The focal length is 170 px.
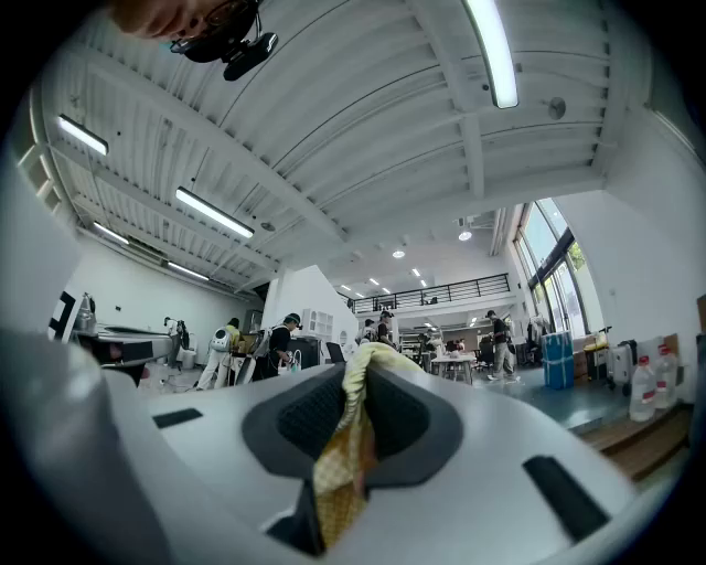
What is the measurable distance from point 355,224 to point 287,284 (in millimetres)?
1969

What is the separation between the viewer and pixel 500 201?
57.79 inches

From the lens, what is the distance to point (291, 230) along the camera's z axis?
2.639m

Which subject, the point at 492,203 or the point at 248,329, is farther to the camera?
the point at 248,329

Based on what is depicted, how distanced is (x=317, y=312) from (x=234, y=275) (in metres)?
2.772

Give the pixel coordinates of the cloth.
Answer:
(346, 441)

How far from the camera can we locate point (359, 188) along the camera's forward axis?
187.6cm

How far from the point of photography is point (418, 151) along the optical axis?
4.530 ft

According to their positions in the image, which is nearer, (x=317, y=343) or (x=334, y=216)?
(x=334, y=216)

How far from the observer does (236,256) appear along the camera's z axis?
3468mm

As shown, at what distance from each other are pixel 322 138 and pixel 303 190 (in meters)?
0.722

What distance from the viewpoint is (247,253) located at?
3.129 m

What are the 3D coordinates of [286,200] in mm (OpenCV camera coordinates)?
(-842, -983, 1814)

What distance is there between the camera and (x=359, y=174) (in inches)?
66.92

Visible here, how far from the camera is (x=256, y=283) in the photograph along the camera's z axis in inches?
169.89

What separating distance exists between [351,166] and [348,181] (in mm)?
329

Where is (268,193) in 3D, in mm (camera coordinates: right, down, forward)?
(-1155, -1164, 1910)

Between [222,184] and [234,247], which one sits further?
[234,247]
